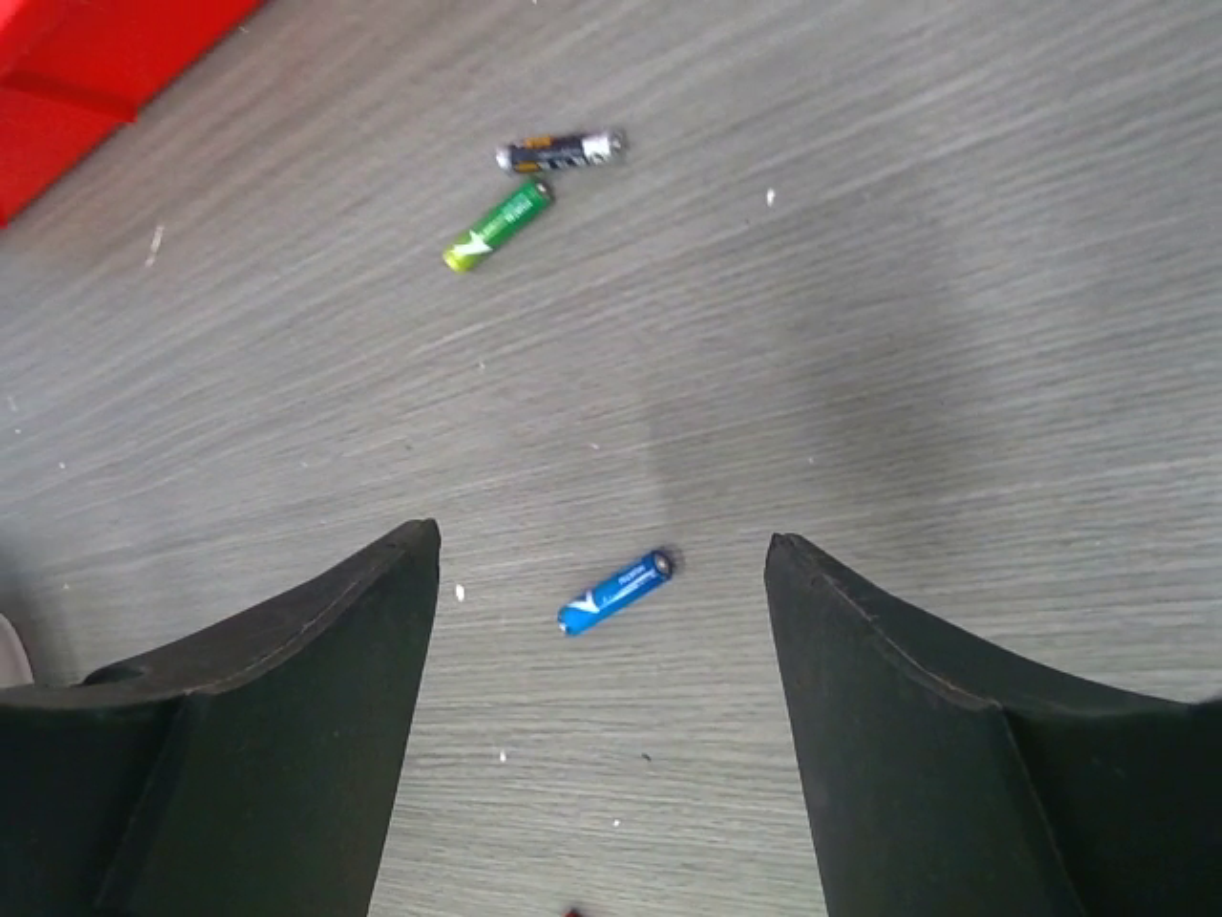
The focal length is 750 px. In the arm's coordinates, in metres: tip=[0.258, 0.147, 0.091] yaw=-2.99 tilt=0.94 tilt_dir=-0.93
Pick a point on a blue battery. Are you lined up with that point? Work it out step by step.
Blue battery: pixel (652, 572)
Spot straight below the gripper: (751, 502)
Error right in the picture ≈ -0.028 m
Error up in the picture ≈ -0.022 m
Picture right, in the arm's axes = (cos(yaw), sin(yaw)) = (cos(-2.99), sin(-2.99)) = (-0.989, -0.151)
Picture up, in the arm's axes = (-sin(yaw), cos(yaw)) = (0.151, -0.989)
Move = error right · picture right + error up · picture up = -0.028 · (-0.989, -0.151) + (-0.022) · (0.151, -0.989) = (0.024, 0.026) m
Goal = tip + move = (0.258, 0.147) + (0.024, 0.026) = (0.282, 0.173) m
Distance to move = √(0.024² + 0.026²) = 0.035 m
Lined up (within 0.02 m)? 0.035 ≥ 0.02, so no
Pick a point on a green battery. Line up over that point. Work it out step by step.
Green battery: pixel (531, 199)
Spot straight below the gripper: (751, 502)
Error right in the picture ≈ -0.070 m
Error up in the picture ≈ 0.092 m
Picture right, in the arm's axes = (cos(yaw), sin(yaw)) = (cos(-2.99), sin(-2.99)) = (-0.989, -0.151)
Picture up, in the arm's axes = (-sin(yaw), cos(yaw)) = (0.151, -0.989)
Move = error right · picture right + error up · picture up = -0.070 · (-0.989, -0.151) + 0.092 · (0.151, -0.989) = (0.083, -0.080) m
Goal = tip + move = (0.258, 0.147) + (0.083, -0.080) = (0.341, 0.067) m
Distance to move = √(0.083² + (-0.080)²) = 0.115 m
Already lined up (within 0.02 m)? 0.115 ≥ 0.02, so no
